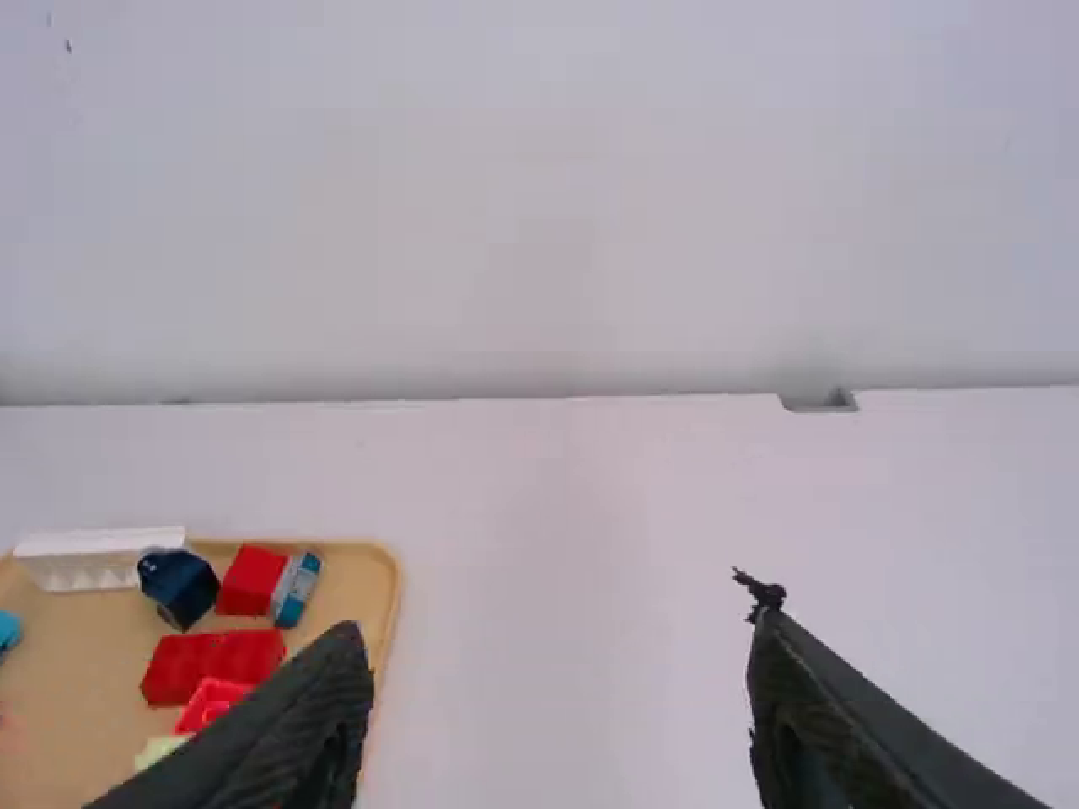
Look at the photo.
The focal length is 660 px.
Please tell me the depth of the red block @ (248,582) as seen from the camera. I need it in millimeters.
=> The depth is 385 mm.
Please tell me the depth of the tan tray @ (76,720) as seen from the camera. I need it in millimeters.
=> The depth is 342 mm.
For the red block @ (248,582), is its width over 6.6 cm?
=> No
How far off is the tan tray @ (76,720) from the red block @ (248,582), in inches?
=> They're about 4.1 in apart.
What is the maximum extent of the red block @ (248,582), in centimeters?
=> Around 4.0 cm, longest side.
